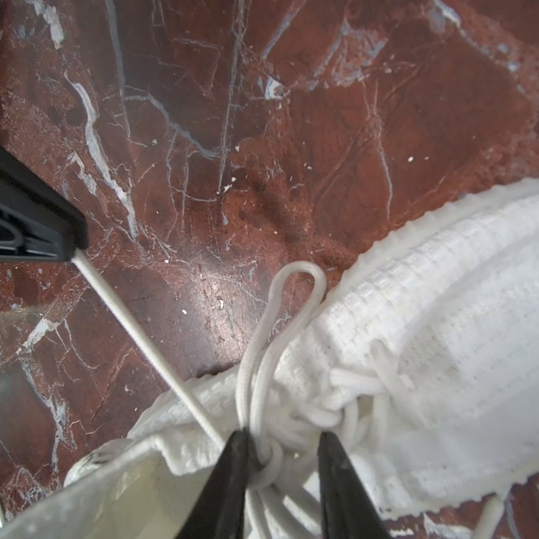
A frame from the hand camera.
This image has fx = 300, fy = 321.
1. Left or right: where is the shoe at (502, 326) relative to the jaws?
right
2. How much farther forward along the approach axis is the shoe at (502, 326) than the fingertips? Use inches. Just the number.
0.8
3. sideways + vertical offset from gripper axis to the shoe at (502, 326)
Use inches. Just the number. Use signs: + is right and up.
[2.9, 1.1]
